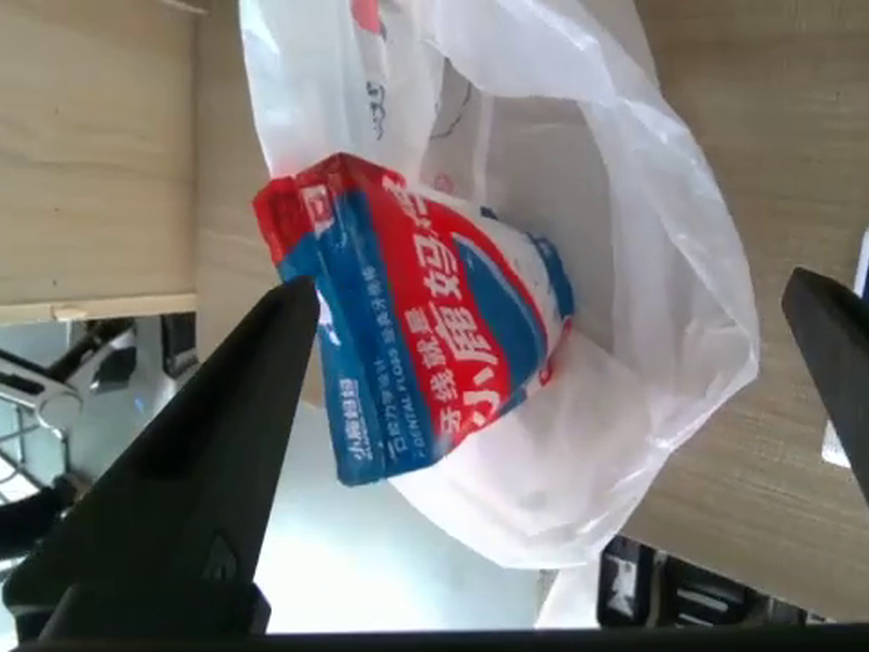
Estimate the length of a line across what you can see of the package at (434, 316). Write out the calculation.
True span ≈ 13.5 cm
Endpoints: (387, 167), (471, 433)
Span in pixels = sqrt((471 - 387)^2 + (433 - 167)^2) = 279 px
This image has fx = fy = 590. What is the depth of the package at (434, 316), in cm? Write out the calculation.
Depth = focal length * true span / span in pixels = 590 * 13.5 / 279 = 28.5 cm
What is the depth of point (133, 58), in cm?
50.4
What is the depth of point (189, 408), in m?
0.08
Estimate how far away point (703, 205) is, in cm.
27.0
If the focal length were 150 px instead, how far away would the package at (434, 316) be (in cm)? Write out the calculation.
Depth = focal length * true span / span in pixels = 150 * 13.5 / 279 = 7.3 cm
